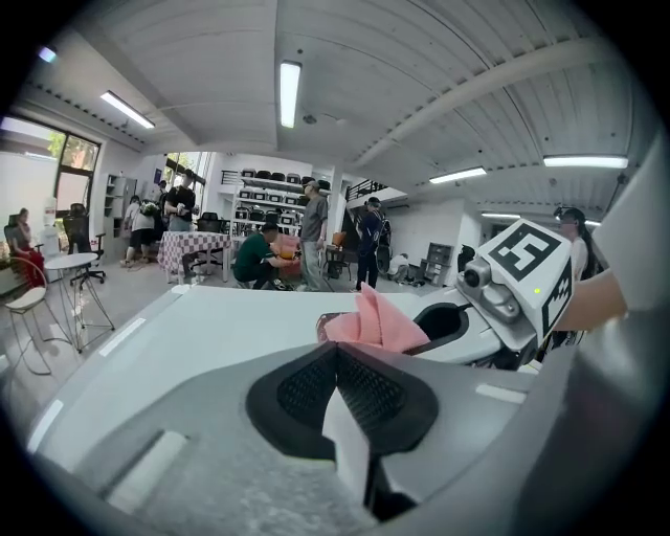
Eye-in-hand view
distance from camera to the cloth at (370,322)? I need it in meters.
The camera is 0.132 m from the cloth at (370,322).

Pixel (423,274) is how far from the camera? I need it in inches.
That's 193.5 in.

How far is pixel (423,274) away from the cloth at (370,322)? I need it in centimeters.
That's roughly 564.6 cm.

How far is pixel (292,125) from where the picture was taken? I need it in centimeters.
That's 193.3 cm.

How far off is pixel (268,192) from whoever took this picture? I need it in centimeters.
Roughly 305.8 cm.

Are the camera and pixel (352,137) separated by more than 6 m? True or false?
false

